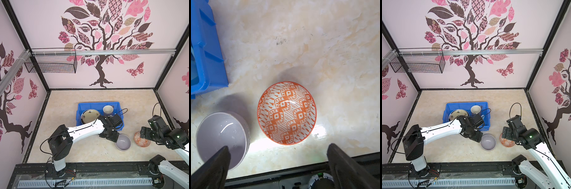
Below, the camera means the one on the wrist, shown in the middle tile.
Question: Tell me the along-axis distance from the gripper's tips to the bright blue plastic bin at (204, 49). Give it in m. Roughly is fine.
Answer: 0.16

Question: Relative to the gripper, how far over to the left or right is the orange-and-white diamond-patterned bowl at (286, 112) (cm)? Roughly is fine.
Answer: right by 2

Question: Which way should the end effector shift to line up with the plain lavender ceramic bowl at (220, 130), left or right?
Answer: left

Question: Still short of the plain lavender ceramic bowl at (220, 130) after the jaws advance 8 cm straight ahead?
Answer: yes

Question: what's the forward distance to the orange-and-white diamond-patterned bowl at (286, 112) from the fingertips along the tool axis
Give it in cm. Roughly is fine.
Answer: 14

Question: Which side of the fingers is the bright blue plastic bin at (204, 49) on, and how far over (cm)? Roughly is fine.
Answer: left by 15

